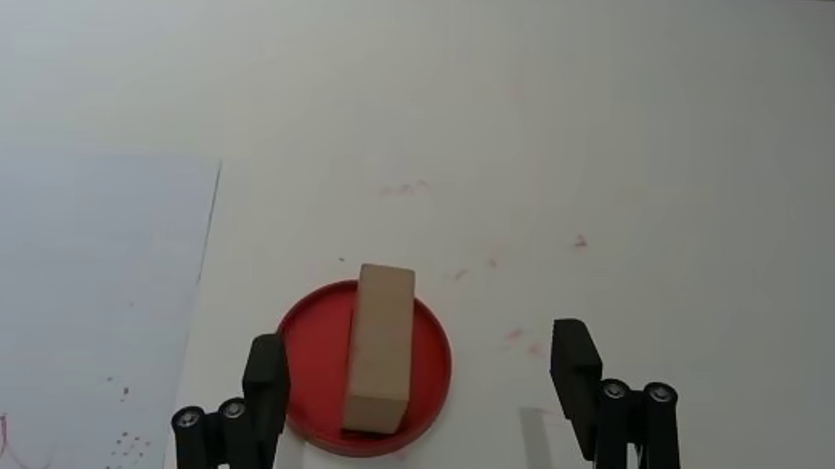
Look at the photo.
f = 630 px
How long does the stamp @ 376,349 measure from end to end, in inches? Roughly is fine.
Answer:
2 inches
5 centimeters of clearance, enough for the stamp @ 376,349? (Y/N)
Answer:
Y
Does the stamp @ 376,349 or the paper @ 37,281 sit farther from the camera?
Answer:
the paper
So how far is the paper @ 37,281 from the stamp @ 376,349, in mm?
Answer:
140 millimeters
